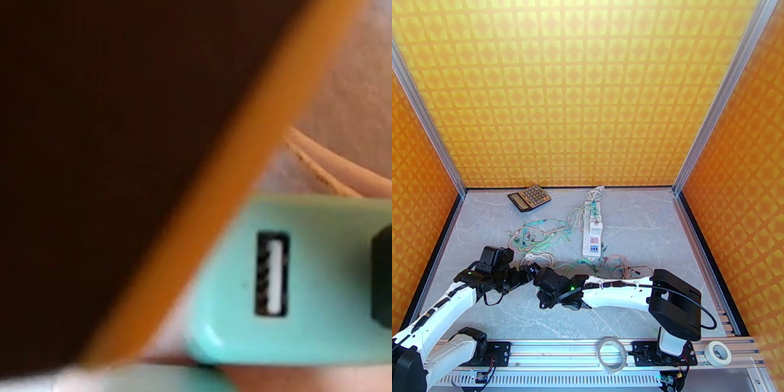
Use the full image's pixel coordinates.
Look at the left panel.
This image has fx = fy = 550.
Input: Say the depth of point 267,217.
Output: 8.3 cm
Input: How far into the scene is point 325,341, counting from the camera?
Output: 7.7 cm
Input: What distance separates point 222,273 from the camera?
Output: 8.1 cm
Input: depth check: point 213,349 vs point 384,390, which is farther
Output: point 384,390
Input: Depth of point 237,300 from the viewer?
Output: 7.9 cm
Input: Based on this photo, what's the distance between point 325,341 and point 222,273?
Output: 1.8 cm
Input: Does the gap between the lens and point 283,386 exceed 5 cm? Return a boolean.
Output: true
